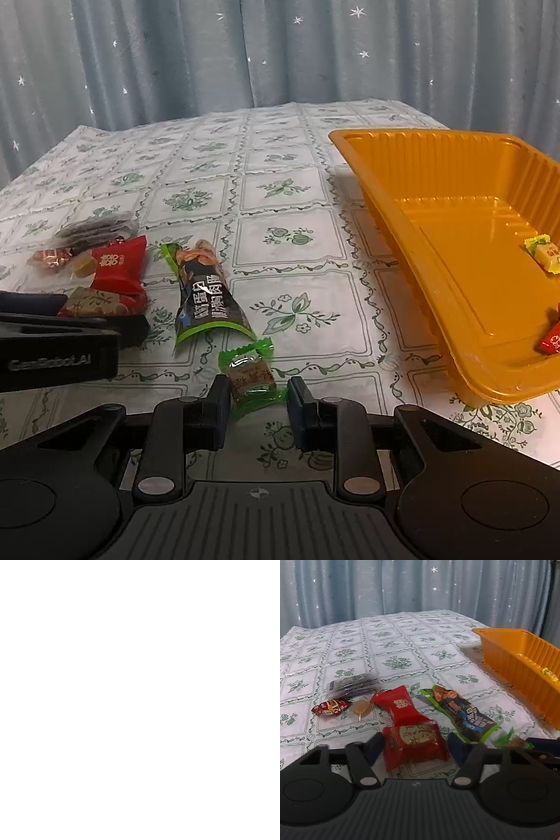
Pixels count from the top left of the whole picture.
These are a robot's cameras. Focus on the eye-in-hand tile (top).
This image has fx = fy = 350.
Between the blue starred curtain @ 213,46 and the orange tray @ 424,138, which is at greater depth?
The farther one is the blue starred curtain.
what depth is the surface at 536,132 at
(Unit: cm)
Somewhere near 79.1 cm.
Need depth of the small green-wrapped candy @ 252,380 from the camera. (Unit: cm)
About 14.6 cm.
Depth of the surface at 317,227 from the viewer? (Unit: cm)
About 28.9 cm from the camera.
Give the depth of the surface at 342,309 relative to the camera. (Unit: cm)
That's 21.4 cm.
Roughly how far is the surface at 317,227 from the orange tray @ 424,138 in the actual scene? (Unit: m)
It comes to 0.136 m.
